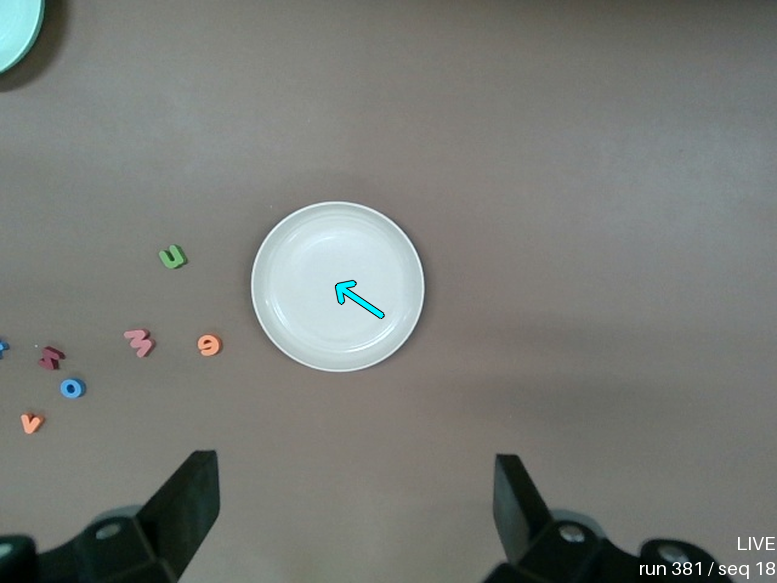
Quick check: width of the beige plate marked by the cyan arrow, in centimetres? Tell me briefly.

20 cm, roughly.

